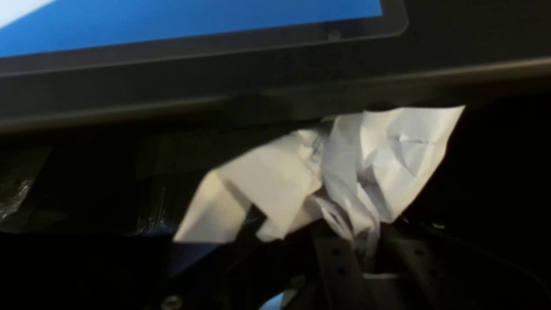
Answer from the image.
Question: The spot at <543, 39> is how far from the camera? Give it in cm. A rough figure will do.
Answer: The estimated depth of the spot at <543, 39> from the camera is 9 centimeters.

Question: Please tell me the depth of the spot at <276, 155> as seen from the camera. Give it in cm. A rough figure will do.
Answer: The spot at <276, 155> sits 12 centimeters from the camera.

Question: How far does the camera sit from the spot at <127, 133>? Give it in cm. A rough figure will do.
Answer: In camera coordinates, the spot at <127, 133> has a depth of 11 centimeters.

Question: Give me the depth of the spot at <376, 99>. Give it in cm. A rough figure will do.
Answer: The spot at <376, 99> is at a depth of 10 centimeters.

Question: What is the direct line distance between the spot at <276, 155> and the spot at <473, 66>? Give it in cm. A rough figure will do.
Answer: The real-world distance between the spot at <276, 155> and the spot at <473, 66> is approximately 7 centimeters.

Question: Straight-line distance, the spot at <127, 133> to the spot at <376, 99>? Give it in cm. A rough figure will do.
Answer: The Euclidean distance from the spot at <127, 133> to the spot at <376, 99> measures 8 centimeters.

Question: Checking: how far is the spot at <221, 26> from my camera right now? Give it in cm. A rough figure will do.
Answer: In camera coordinates, the spot at <221, 26> has a depth of 10 centimeters.

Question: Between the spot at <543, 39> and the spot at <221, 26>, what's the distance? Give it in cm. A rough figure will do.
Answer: A straight line from the spot at <543, 39> to the spot at <221, 26> would be 9 centimeters long.

